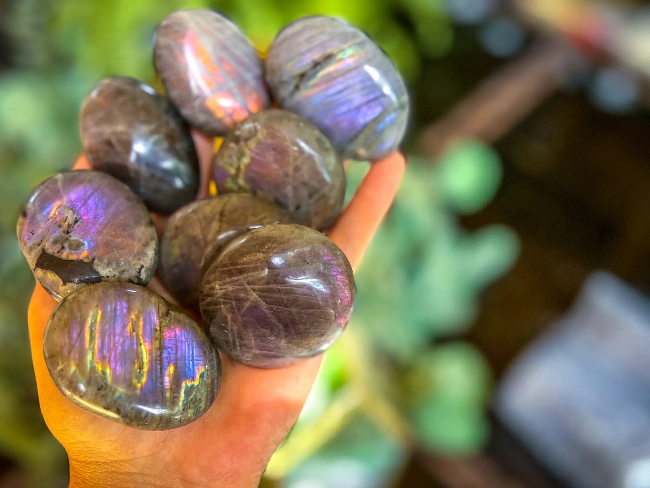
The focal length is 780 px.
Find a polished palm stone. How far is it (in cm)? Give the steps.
Location: (131, 357)
Edge pixels: (49, 319), (216, 396)
Apparent size = sqrt((216 - 49)^2 + (396 - 319)^2) = 184 px
Actual size: about 5.8 cm
Depth = focal length * actual size / apparent size = 780 * 5.8 / 184 = 24.6 cm
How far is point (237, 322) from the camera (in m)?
0.259
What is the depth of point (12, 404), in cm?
35.4
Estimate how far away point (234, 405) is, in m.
0.265
